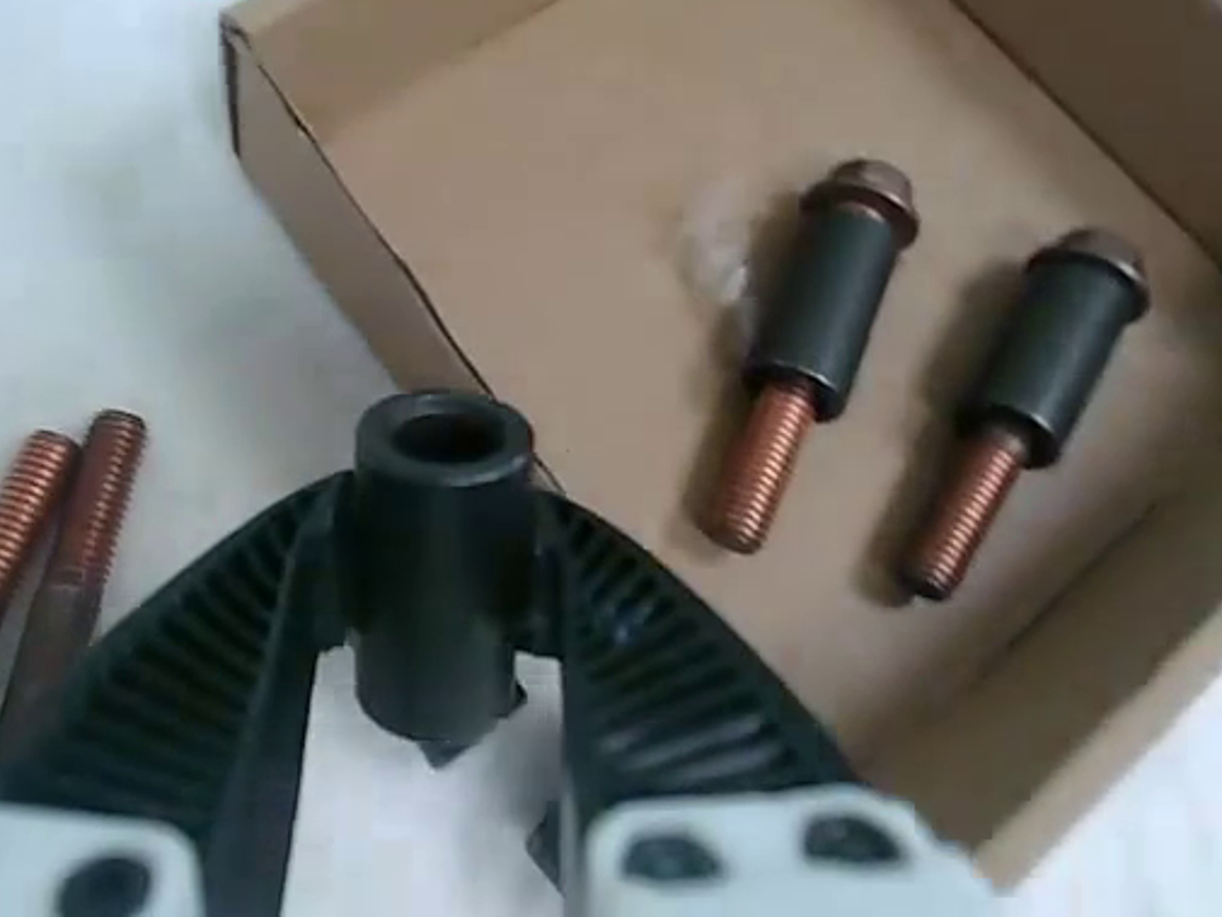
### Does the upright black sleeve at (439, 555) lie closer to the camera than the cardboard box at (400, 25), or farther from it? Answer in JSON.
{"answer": "closer"}

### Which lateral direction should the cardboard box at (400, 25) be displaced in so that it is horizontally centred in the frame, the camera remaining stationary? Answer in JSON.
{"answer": "right"}

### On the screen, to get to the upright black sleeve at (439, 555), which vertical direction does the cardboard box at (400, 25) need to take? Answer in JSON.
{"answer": "down"}

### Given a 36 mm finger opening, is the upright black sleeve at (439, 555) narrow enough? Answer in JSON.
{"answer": true}

